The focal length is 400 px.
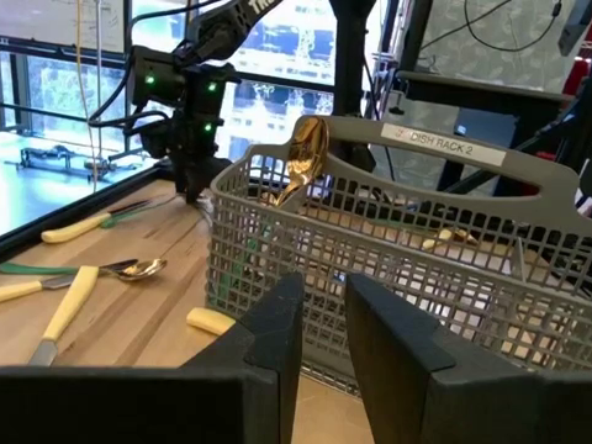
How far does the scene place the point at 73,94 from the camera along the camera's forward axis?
3364 millimetres

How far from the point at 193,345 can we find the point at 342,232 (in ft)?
0.567

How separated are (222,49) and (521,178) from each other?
1.331 ft

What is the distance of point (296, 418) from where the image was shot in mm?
313

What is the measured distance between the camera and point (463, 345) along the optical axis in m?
0.066

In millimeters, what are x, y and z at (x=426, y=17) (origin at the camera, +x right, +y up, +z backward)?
(341, 537, -1063)

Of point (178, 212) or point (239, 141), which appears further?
point (239, 141)

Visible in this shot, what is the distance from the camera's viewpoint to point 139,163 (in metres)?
3.460

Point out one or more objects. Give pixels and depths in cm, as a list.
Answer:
- gold spoon [300,160]: 37.6 cm

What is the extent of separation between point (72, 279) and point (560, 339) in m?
0.439

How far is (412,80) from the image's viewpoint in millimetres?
1045

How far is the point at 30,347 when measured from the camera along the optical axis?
33.0cm

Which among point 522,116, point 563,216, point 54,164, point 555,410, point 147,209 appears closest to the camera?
point 555,410

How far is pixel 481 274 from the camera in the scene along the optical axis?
0.281 metres

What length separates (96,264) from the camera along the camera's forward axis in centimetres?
44.8

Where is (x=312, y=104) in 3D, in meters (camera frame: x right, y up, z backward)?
(0.133, 0.980, -3.337)

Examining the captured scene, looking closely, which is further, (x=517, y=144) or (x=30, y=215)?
(x=30, y=215)

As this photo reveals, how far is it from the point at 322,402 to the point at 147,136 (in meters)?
0.441
